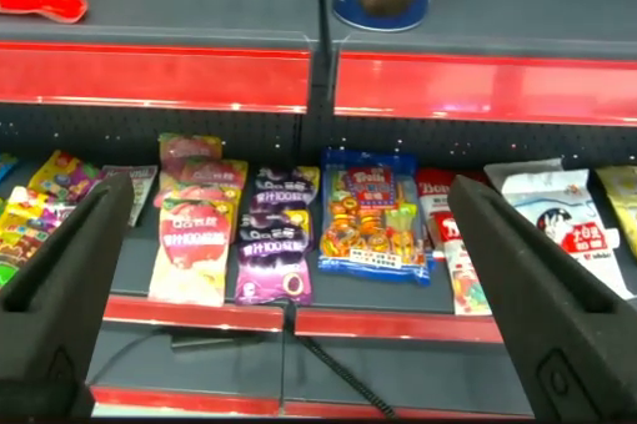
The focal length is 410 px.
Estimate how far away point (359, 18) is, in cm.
26.8
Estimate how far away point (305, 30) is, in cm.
26.9
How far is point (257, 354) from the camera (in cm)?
92.0
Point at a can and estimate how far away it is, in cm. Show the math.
Location: (381, 1)
Edges: (334, 3), (429, 3)
Apparent size = 429 - 334 = 95 px
Physical size ~ 6.0 cm
Depth = focal length * physical size / apparent size = 410 * 6.0 / 95 = 25.9 cm
